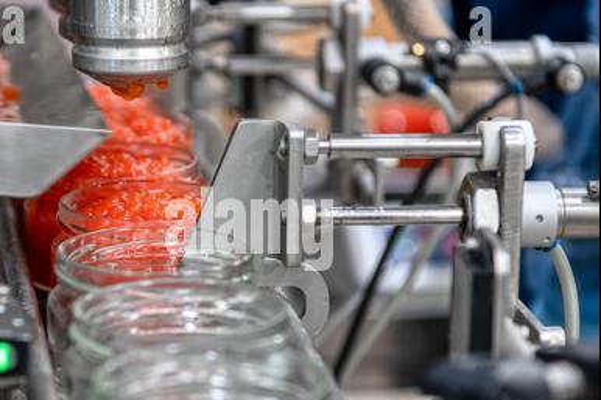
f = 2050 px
Length of the jar rim at (142, 248) (metres)? Just the number.
0.082

Report the depth value at the jar rim at (142, 248). I need it in metres. Just the number.
0.869

Along the viewing direction, how far away is the jar filled with red caviar at (91, 173) (metres)? Just the number.
0.998

